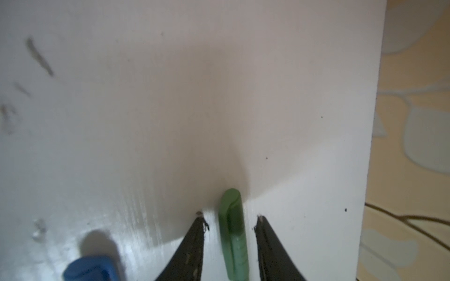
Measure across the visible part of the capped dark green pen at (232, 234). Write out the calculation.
Actual size ≈ 1.6 cm
Edges: (220, 236), (245, 234)
Apparent size = √((245 - 220)² + (236 - 234)²) = 25 px
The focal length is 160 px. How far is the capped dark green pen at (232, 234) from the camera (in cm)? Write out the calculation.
Depth = focal length · actual size / apparent size = 160 · 1.6 / 25 = 10.2 cm
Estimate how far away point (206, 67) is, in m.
0.09
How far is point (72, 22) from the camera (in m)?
0.06
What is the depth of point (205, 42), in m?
0.08
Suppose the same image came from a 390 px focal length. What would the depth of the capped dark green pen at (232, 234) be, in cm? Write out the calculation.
Depth = focal length · actual size / apparent size = 390 · 1.6 / 25 = 25.0 cm
